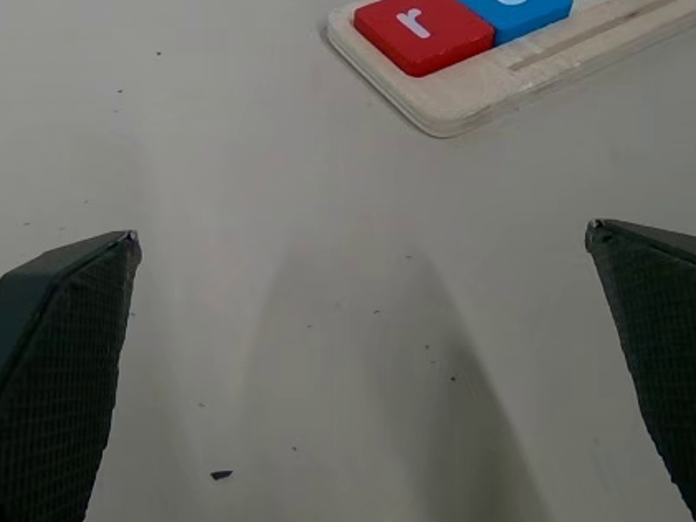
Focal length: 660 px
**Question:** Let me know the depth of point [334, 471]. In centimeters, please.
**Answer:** 12.3cm

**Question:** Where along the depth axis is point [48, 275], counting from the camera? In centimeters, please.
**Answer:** 7.4cm

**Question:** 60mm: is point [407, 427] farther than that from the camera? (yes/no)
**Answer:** yes

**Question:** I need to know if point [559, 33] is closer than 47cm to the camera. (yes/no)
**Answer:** yes

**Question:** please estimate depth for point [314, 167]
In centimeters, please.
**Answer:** 17.7cm

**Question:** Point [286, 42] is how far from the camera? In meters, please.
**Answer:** 0.213m

